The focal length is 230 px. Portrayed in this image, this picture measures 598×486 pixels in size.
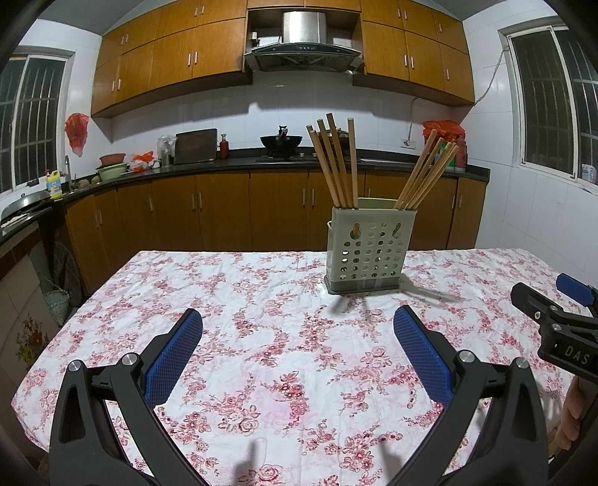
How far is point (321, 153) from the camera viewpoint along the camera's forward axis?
259mm

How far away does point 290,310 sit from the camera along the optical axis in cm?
33.5

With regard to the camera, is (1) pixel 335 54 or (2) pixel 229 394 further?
(1) pixel 335 54

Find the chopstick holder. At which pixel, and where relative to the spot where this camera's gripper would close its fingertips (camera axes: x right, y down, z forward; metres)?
(368,254), offset (0.110, -0.016, 0.220)

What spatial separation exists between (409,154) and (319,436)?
231.7 cm

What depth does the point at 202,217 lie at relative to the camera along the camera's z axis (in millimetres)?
1539

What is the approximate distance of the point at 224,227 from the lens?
5.157 feet

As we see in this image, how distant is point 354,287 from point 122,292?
1.411 feet

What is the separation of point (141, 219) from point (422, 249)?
7.453ft

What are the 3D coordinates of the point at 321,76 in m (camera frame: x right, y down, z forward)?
(0.205, -1.489, 1.670)

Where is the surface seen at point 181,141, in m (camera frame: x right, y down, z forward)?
(-1.085, -0.934, 1.793)

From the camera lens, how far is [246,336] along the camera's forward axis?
27.9 centimetres

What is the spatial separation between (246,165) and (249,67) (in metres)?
0.935

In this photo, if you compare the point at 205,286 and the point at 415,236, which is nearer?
the point at 205,286

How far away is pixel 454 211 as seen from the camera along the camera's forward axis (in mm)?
1561

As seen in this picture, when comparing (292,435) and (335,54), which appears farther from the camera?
(335,54)

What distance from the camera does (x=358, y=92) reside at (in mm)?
1729

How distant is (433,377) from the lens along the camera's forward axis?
66mm
